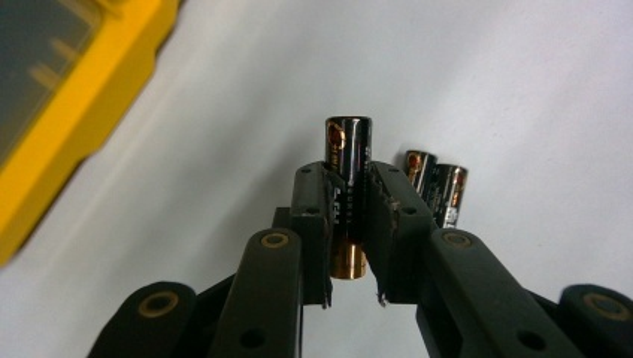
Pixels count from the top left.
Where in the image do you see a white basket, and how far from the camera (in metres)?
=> I can't see the white basket here.
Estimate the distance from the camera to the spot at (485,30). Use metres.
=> 0.153 meters
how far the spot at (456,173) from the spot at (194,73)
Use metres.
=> 0.132 meters
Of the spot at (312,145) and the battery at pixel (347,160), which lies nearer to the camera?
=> the battery at pixel (347,160)
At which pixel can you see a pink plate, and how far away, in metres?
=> This image doesn't seem to have a pink plate in it.
